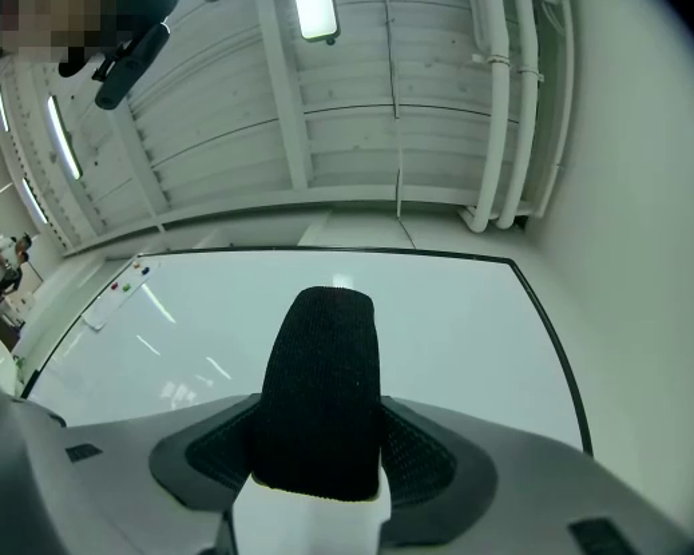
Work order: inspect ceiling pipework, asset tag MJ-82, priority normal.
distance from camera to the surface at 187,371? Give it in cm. In camera coordinates, the surface at 187,371 has a depth of 22.5 centimeters.
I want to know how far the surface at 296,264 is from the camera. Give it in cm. From the lens, the surface at 296,264 is about 42.2 centimeters away.
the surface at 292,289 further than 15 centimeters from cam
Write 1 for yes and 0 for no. 1
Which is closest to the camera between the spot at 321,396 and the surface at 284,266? Comparing the spot at 321,396 with the surface at 284,266, the nearer to the camera is the spot at 321,396.
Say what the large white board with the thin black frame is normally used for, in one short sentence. It is used for writing and drawing on with dry-erase markers.
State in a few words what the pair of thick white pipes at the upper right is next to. The plain wall on the right
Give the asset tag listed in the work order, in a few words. MJ-82
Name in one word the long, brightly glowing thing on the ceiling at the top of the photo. Light
